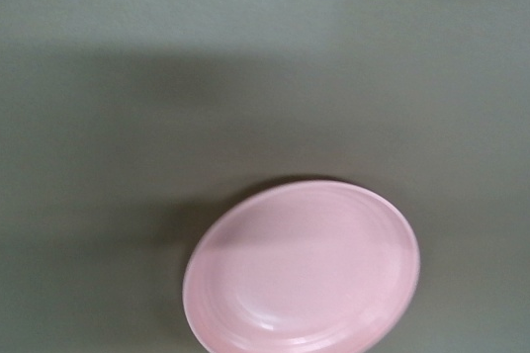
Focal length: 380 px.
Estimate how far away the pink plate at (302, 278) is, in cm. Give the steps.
Real size ≈ 20.0 cm
Edge pixels: (189, 323), (413, 233)
Apparent size = √((413 − 189)² + (323 − 233)²) = 241 px
Distance = focal length × real size / apparent size = 380 × 20.0 / 241 = 31.5 cm
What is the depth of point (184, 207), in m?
0.296
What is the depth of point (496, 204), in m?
0.344
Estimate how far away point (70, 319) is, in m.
0.326
